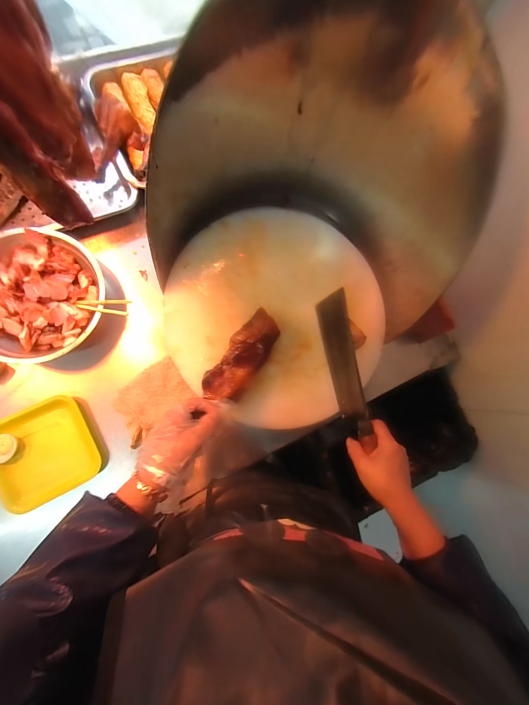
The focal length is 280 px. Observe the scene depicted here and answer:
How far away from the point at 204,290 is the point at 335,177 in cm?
31.5

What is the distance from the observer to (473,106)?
313 millimetres

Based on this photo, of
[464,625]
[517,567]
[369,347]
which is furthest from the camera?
[517,567]

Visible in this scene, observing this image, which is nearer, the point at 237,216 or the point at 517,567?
the point at 237,216

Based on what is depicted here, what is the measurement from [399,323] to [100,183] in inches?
24.42

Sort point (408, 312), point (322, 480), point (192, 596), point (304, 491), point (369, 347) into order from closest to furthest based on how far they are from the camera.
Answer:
point (192, 596) < point (304, 491) < point (408, 312) < point (369, 347) < point (322, 480)

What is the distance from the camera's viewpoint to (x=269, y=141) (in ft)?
1.451

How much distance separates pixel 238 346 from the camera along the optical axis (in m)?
0.474

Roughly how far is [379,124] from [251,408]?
1.527ft

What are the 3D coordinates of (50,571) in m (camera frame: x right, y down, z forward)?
(-0.188, 0.192, 0.248)

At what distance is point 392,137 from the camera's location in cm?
40.3

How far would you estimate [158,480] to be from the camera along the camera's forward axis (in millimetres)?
323

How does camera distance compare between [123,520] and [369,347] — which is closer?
[123,520]

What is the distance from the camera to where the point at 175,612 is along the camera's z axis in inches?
6.83

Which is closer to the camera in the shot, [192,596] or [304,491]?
[192,596]

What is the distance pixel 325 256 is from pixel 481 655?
0.533m

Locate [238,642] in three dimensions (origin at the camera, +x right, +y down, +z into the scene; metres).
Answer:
(-0.015, 0.164, 0.160)

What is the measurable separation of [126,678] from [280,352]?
1.412 ft

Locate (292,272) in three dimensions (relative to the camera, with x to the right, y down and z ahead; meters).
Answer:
(0.054, -0.154, 0.541)

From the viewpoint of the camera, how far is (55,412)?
492 mm

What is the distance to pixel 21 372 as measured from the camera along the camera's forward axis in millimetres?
512

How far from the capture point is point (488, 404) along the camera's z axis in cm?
73.1

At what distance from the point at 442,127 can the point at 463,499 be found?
124.8cm
